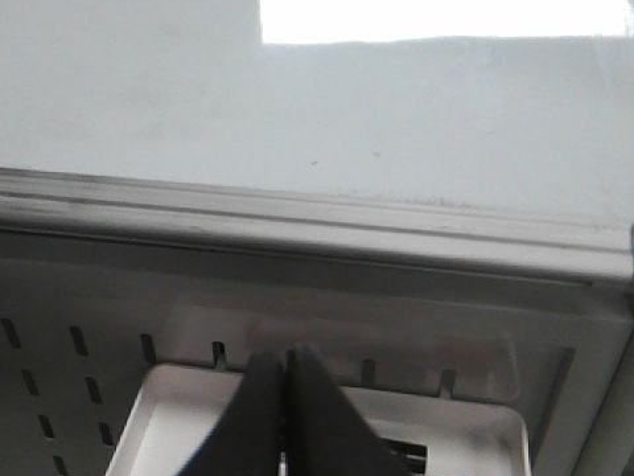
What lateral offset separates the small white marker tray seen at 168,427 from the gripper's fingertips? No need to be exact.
Roughly 6cm to the left.

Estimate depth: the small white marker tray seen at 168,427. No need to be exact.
I'd estimate 35cm.

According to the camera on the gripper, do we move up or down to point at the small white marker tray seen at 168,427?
Down from the camera's view.

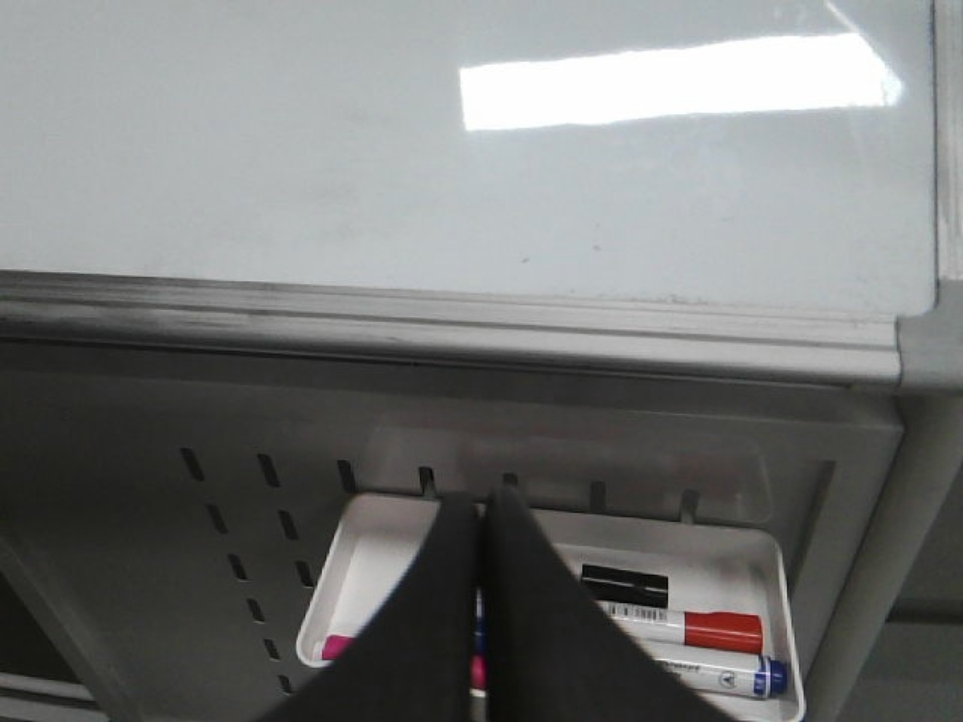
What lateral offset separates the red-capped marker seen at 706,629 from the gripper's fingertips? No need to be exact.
Roughly 10cm to the right.

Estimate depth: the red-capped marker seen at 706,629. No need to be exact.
I'd estimate 32cm.

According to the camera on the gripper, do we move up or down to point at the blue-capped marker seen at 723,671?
Down from the camera's view.

